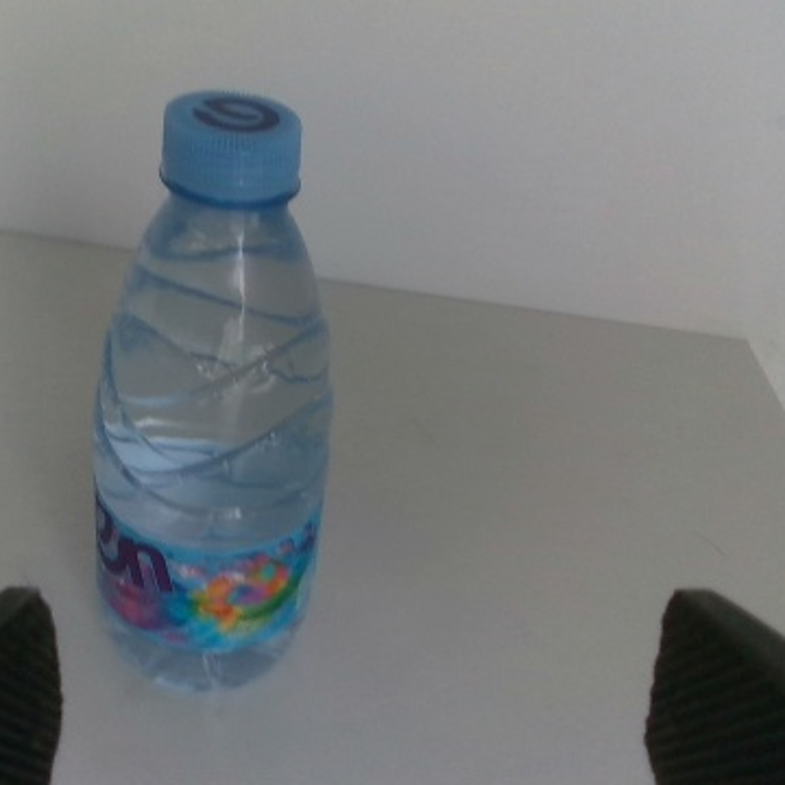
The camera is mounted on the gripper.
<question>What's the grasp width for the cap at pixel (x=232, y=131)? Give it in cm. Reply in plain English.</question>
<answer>The cap at pixel (x=232, y=131): about 3.0 cm.</answer>
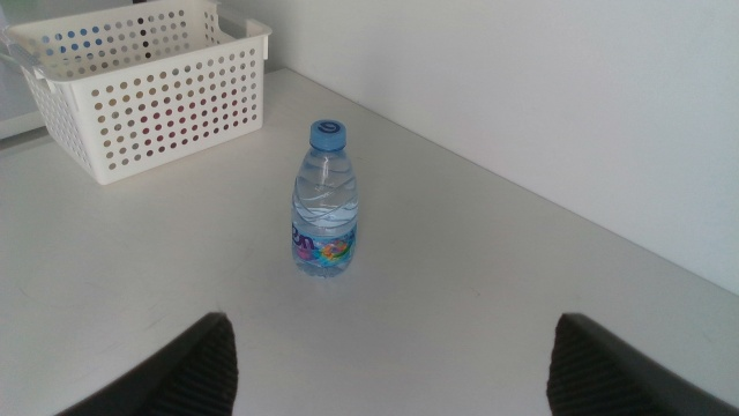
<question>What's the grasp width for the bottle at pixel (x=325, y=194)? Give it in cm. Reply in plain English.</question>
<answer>The bottle at pixel (x=325, y=194): about 5.9 cm.</answer>
